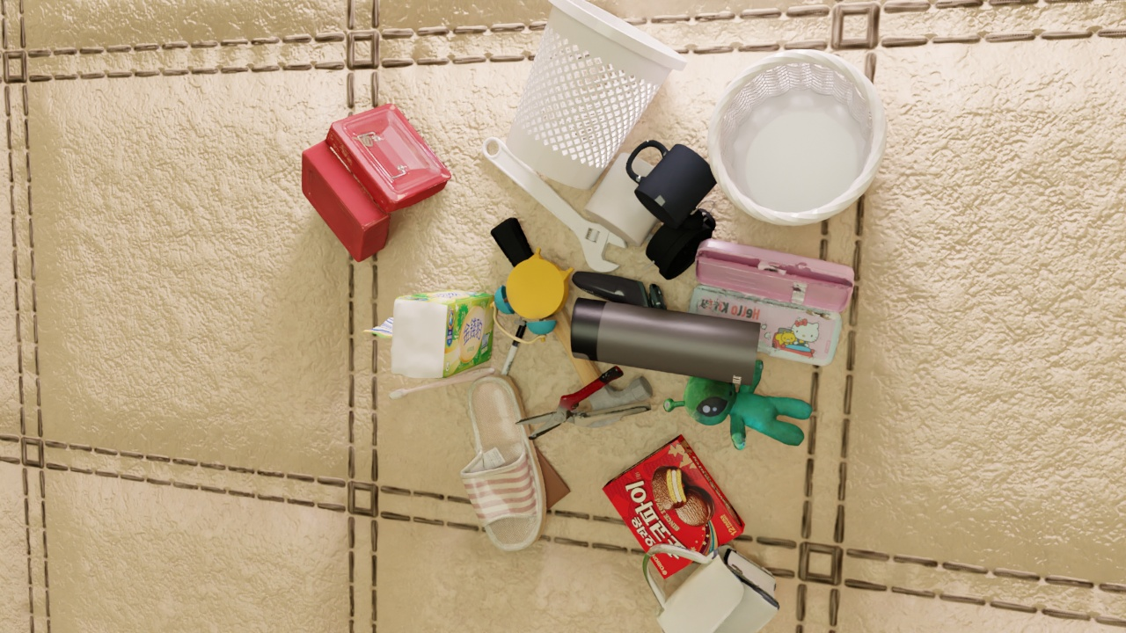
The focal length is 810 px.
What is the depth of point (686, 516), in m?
1.12
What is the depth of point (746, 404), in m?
1.04
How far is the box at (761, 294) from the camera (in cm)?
106.6
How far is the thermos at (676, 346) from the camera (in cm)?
106.0
